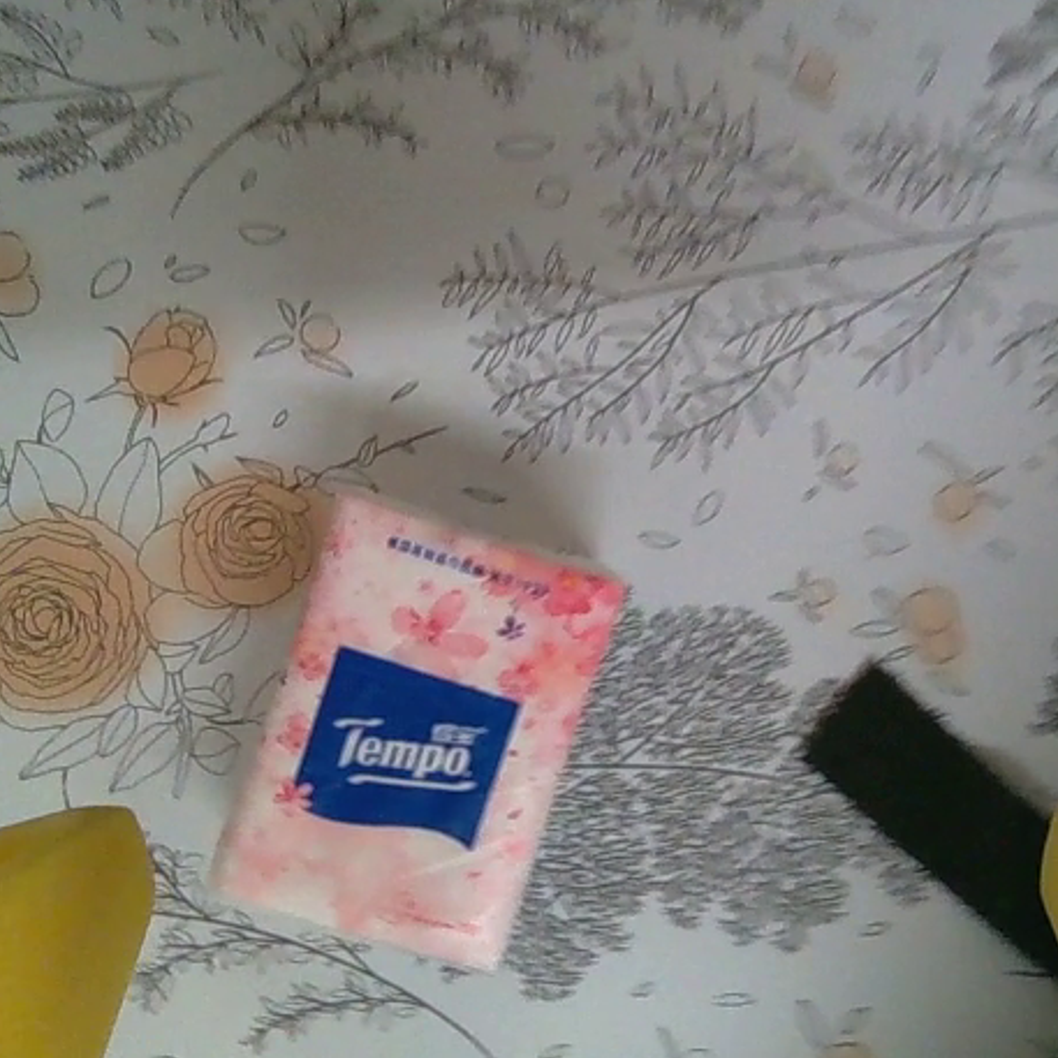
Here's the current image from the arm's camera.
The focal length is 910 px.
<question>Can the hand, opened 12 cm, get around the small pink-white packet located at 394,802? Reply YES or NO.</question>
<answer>YES</answer>
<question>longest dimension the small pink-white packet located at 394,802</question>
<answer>7.2 cm</answer>
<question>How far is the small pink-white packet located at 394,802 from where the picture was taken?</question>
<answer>15.5 cm</answer>
